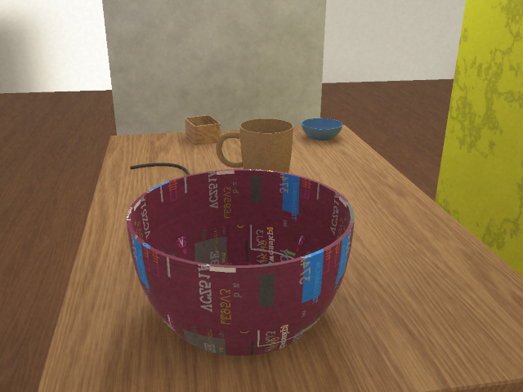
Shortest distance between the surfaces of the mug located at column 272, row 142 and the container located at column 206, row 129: 17 cm
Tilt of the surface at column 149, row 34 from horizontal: 90 degrees
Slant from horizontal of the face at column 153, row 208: 87 degrees
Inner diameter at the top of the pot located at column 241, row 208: 21 cm
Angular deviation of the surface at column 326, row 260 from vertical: 1 degree
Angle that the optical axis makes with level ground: 24 degrees
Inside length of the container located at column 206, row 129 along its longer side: 6 cm
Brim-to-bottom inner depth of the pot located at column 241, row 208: 11 cm
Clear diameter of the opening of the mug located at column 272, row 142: 8 cm
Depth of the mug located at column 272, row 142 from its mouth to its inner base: 8 cm
